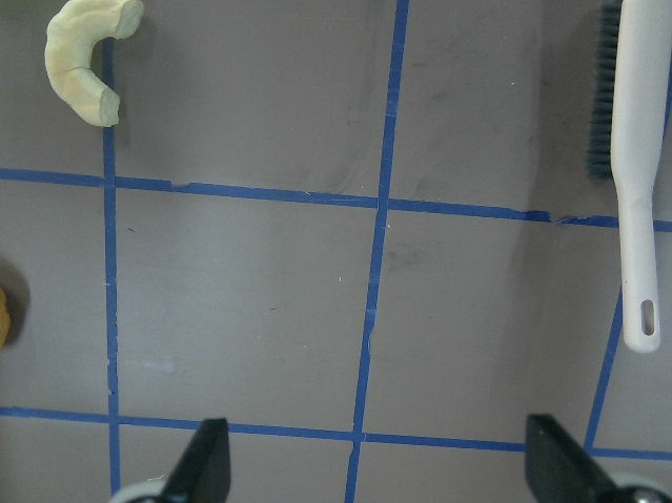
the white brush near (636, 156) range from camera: 378 mm
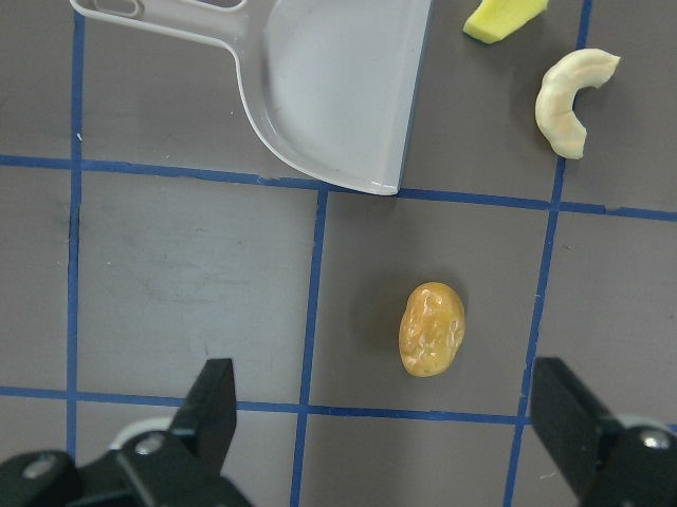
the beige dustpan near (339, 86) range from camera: 473 mm
